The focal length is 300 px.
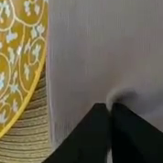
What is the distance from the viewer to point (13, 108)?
0.561 feet

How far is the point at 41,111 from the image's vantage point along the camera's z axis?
0.188m

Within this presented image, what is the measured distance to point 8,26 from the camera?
180 mm

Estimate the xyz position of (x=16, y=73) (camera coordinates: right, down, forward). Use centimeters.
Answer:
(-3.8, -0.5, 17.5)

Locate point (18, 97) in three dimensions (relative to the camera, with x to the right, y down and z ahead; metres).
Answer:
(-0.036, 0.009, 0.169)

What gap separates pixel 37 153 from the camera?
0.641 feet

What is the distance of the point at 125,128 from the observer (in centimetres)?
8.3

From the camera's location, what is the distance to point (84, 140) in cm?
7.5

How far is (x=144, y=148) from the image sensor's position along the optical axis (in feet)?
0.234

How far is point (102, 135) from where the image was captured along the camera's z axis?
3.08 inches

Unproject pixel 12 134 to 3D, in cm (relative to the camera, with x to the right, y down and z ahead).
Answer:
(-4.6, 3.5, 20.0)

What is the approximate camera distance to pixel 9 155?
206 mm
